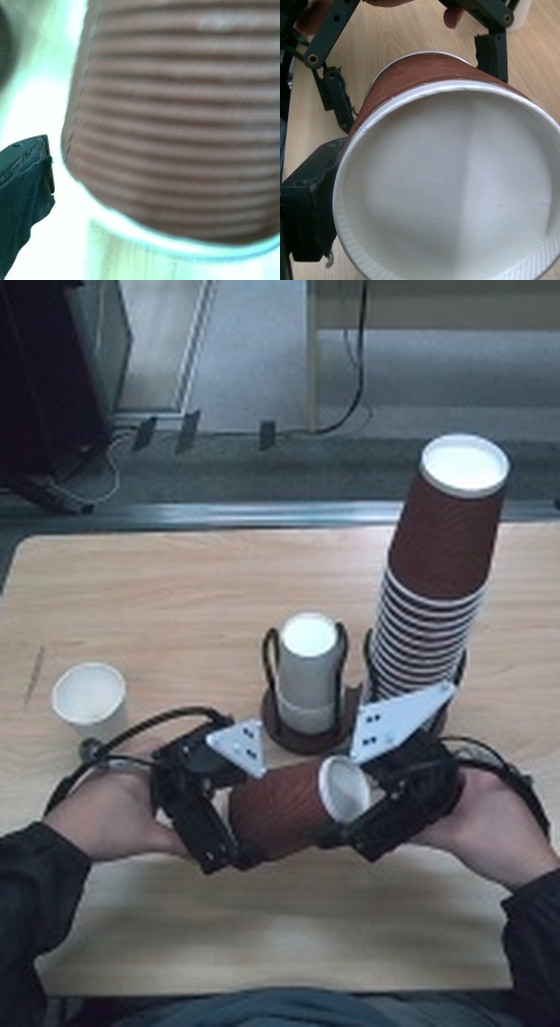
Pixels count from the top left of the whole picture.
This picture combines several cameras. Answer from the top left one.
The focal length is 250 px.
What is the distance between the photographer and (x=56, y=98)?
0.165 meters

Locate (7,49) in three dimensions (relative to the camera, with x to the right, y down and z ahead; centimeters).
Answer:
(-8.3, -5.7, 16.3)

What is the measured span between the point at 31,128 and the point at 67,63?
1.93 inches

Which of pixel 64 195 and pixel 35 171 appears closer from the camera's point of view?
pixel 35 171

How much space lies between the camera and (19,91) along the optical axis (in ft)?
0.540

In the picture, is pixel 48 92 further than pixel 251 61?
Yes

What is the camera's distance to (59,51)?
6.76 inches

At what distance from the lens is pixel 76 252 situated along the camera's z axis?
148mm

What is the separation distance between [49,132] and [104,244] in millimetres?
76

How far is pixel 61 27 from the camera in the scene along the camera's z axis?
0.575 feet

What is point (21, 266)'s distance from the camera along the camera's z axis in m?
0.145

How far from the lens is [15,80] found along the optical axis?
6.54 inches

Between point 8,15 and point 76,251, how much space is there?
160 mm

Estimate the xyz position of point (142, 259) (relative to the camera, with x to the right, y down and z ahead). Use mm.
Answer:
(2, 71, 150)

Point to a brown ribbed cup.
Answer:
(213, 117)

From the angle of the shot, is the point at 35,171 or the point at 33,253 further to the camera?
the point at 33,253

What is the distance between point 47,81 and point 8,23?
0.045 m

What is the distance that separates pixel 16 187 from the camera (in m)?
0.070
